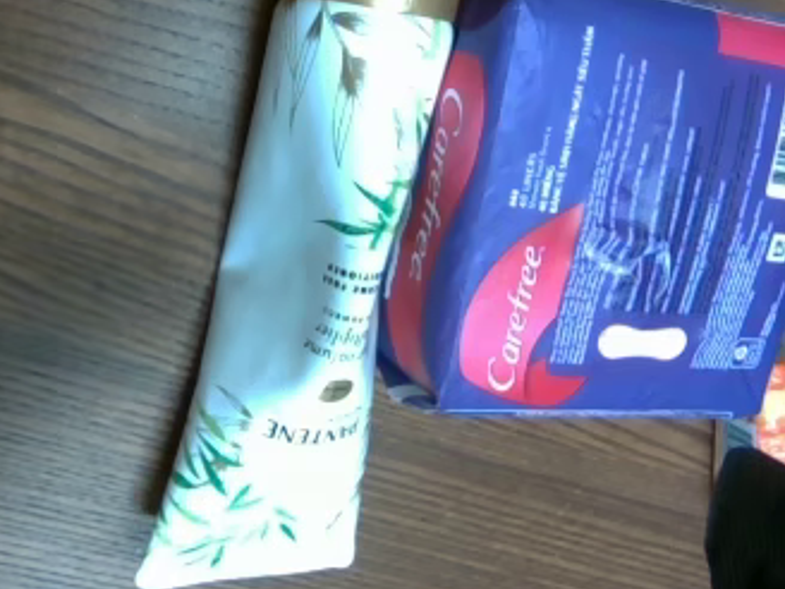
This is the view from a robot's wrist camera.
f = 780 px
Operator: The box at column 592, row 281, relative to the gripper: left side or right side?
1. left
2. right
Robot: 2
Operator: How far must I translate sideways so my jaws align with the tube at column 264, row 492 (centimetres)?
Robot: left by 0.7cm
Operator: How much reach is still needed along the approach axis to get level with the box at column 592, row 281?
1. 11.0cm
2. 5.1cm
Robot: 1
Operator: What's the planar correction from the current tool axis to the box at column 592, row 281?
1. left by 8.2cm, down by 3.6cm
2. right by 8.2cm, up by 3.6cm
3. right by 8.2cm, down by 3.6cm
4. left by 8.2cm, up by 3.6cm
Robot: 3
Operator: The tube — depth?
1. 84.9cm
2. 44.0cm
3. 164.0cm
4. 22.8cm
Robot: 4
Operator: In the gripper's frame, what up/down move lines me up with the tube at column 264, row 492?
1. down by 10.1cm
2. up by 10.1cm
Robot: 1
